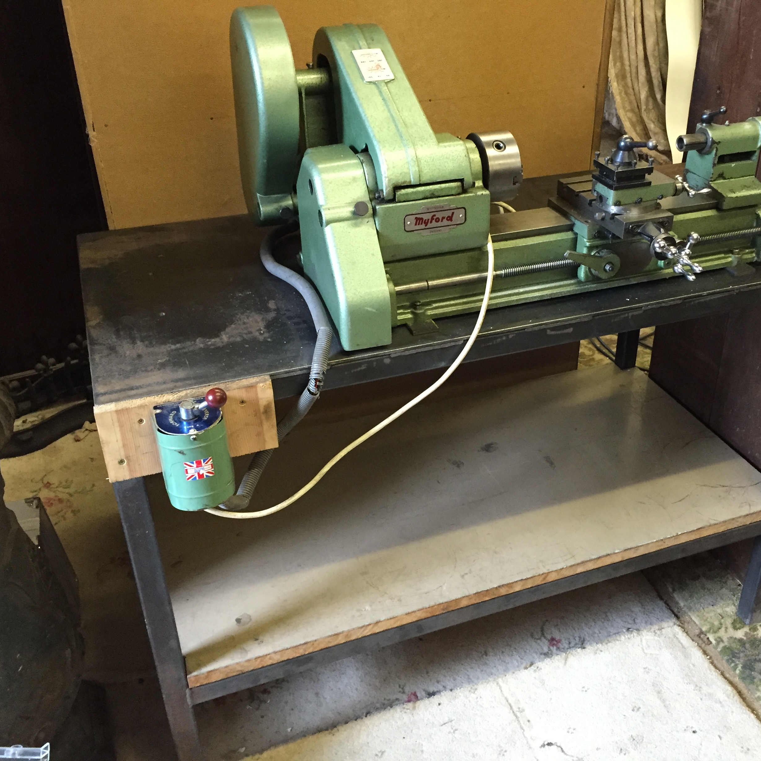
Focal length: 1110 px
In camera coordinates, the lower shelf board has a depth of 204 cm.
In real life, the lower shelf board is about 106 cm long.
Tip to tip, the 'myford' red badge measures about 9 cm.
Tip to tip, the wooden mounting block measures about 24 cm.
